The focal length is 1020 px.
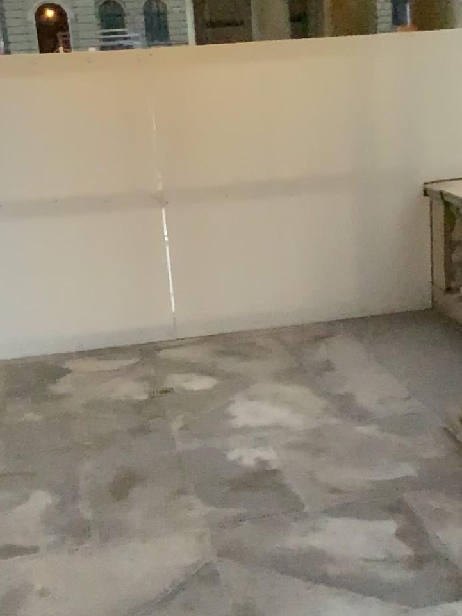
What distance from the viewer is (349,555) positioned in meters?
4.36

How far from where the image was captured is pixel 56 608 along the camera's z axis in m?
4.14

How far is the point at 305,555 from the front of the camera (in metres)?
4.40

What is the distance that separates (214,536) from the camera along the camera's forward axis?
183 inches

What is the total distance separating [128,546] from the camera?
4.62 meters
